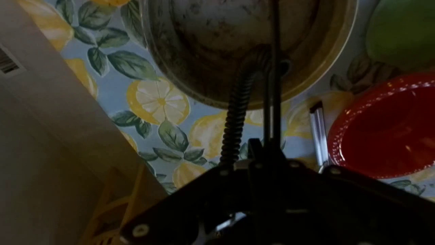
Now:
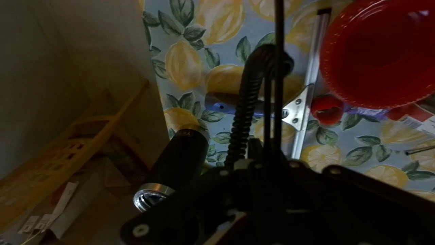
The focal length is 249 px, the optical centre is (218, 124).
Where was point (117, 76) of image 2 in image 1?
[119, 152]
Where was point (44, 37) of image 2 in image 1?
[39, 145]
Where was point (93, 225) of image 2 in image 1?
out of view
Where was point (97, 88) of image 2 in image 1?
[104, 169]
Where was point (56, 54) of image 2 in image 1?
[56, 155]
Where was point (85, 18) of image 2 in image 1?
[71, 113]
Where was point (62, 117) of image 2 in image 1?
[81, 212]
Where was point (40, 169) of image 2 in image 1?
out of view
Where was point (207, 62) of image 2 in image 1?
hidden
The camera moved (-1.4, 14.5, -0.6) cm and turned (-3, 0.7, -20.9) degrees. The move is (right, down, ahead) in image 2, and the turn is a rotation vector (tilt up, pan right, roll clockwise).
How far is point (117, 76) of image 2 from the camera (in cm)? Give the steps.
In image 1: (119, 152)
Lens distortion: small
With the camera's turn undone = (119, 152) rotated by (3, -0.7, 20.9) degrees = (114, 101)
Disparity in y = 101 − 76 = 25 px
Pixels from centre = 101 − 124 = -23 px
Depth = (focal length × move down − pixels from centre × move ahead) / disparity = (249 × 14.5 − (-23) × (-0.6)) / 25 = (3610.5 − 13.8) / 25 = 3596.7 / 25 = 143.9 cm
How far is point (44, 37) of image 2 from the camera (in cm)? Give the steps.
In image 1: (39, 145)
Lens distortion: small
With the camera's turn undone = (39, 145) rotated by (3, -0.7, 20.9) degrees = (40, 66)
Disparity in y = 66 − 37 = 29 px
Pixels from centre = 66 − 124 = -58 px
Depth = (focal length × move down − pixels from centre × move ahead) / disparity = (249 × 14.5 − (-58) × (-0.6)) / 29 = (3610.5 − 34.8) / 29 = 3575.7 / 29 = 123.3 cm
